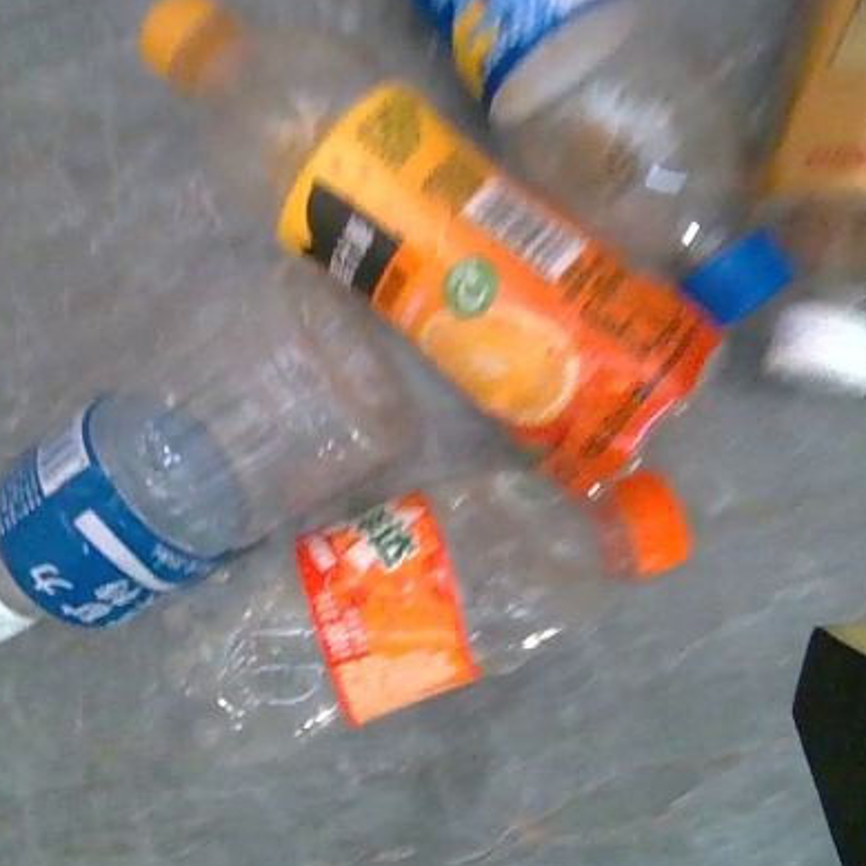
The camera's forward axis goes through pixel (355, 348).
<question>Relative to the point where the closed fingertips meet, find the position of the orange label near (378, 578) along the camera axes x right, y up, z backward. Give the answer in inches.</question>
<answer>(0.2, -1.1, -5.8)</answer>
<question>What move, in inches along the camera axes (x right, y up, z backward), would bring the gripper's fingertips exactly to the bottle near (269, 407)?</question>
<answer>(-0.9, 0.7, -5.5)</answer>
